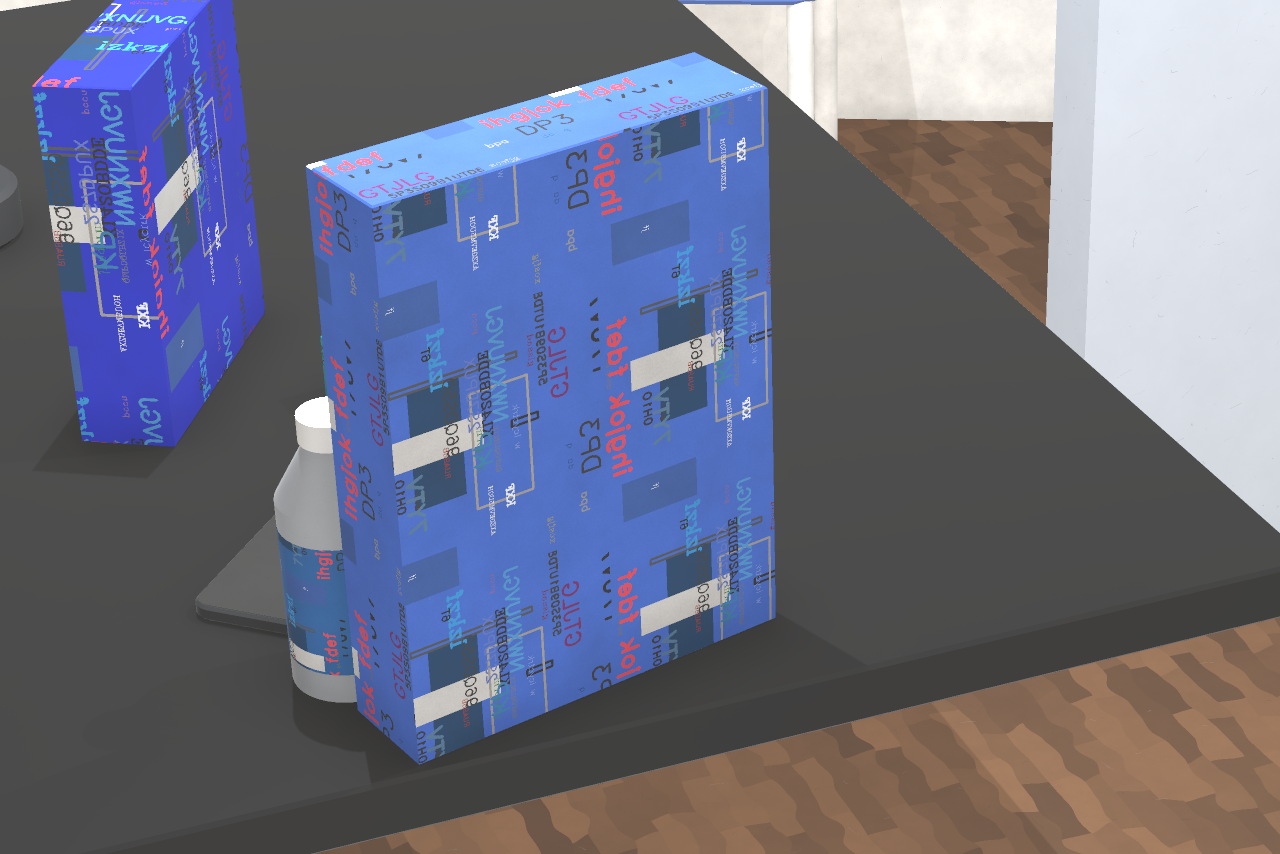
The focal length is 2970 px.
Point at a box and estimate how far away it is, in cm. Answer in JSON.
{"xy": [549, 395], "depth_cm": 129.0}
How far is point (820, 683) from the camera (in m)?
1.38
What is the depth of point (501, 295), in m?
1.25
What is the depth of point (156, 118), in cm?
153.8
